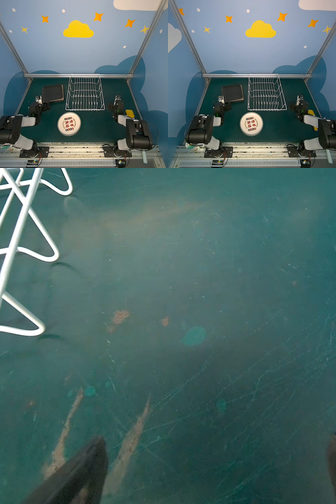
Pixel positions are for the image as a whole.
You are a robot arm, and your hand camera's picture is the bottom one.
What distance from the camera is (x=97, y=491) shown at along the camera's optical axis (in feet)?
0.33

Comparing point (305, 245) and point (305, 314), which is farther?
point (305, 245)

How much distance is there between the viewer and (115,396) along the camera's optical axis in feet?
0.59

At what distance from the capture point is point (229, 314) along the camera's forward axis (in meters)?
0.18

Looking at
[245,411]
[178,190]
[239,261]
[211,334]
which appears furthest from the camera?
[178,190]

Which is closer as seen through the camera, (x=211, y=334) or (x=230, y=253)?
(x=211, y=334)

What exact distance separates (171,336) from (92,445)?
0.345 ft

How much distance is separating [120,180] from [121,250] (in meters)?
0.12

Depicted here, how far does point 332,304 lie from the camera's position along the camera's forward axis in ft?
0.54

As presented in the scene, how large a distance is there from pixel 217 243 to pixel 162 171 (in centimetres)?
14.5

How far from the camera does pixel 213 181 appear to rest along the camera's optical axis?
0.848 feet

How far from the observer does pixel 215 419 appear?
0.16 m

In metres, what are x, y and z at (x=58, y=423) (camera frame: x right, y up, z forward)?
(-0.073, -0.056, 0.183)

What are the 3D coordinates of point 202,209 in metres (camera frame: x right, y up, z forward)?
(0.040, 0.133, 0.242)

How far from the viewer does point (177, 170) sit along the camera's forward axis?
282 millimetres

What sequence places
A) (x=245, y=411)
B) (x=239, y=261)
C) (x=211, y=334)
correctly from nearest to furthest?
(x=245, y=411) < (x=211, y=334) < (x=239, y=261)

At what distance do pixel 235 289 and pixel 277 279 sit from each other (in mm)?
39

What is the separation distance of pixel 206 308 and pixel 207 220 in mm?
103

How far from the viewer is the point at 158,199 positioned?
0.27 m

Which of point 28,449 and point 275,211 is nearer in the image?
point 28,449

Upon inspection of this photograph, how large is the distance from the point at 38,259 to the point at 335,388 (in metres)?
0.29

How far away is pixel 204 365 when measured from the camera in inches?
6.77

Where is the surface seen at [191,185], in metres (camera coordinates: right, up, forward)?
(0.029, 0.173, 0.264)
